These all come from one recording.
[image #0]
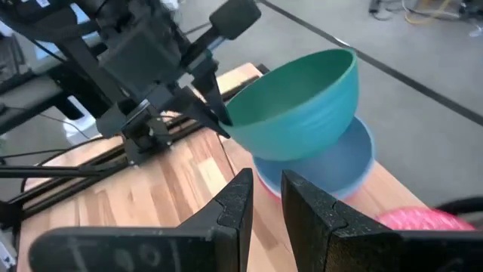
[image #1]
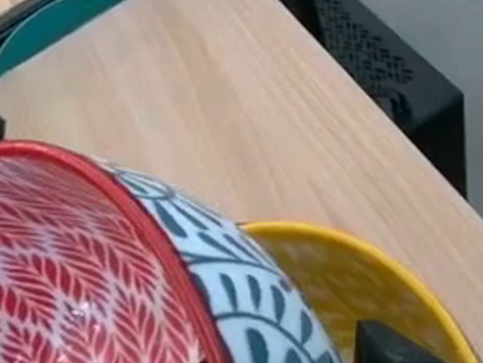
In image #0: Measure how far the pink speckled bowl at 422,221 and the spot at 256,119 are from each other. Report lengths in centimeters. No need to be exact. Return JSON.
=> {"answer_cm": 21}
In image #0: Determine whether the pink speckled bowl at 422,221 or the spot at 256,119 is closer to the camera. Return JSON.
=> {"answer": "pink speckled bowl at 422,221"}
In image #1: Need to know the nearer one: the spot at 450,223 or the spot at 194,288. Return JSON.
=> {"answer": "spot at 194,288"}
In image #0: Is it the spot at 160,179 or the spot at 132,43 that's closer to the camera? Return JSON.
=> {"answer": "spot at 132,43"}
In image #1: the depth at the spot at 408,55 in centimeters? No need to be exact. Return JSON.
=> {"answer_cm": 86}
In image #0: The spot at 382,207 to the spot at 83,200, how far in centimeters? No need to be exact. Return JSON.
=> {"answer_cm": 67}
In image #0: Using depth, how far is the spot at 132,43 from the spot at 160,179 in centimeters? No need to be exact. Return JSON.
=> {"answer_cm": 48}
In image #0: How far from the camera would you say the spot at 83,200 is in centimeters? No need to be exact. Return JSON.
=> {"answer_cm": 62}
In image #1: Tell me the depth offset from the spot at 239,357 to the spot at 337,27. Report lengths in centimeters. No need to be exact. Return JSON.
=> {"answer_cm": 86}
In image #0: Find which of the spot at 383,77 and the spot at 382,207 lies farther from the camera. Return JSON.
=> {"answer": "spot at 383,77"}
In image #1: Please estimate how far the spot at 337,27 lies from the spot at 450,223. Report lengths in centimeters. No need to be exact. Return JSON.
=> {"answer_cm": 73}
